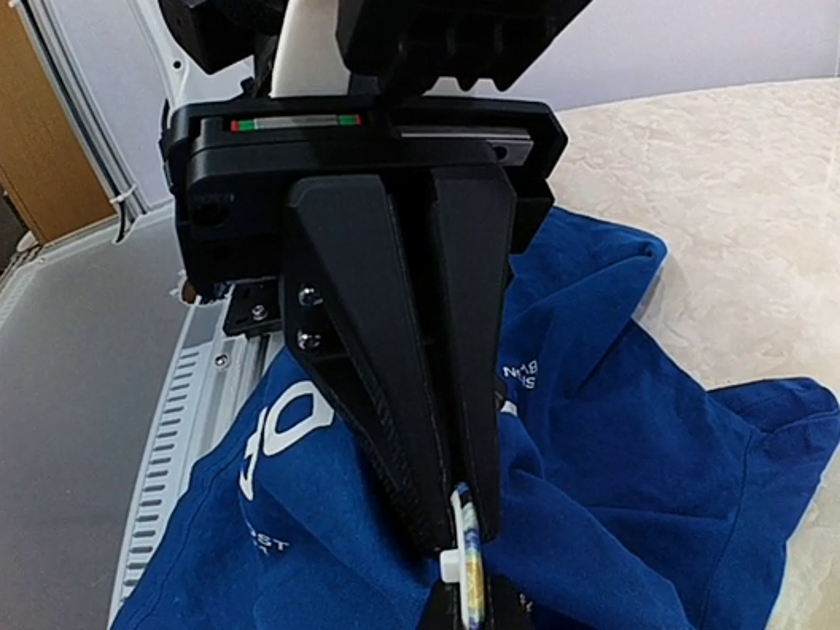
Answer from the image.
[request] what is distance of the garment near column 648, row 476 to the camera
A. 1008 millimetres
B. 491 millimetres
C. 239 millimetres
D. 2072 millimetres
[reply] C. 239 millimetres
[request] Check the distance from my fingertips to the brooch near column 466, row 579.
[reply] 11 millimetres.
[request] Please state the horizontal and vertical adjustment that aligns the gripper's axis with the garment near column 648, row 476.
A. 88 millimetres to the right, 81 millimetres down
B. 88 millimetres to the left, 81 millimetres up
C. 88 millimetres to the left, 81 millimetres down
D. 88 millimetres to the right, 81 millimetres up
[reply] A. 88 millimetres to the right, 81 millimetres down
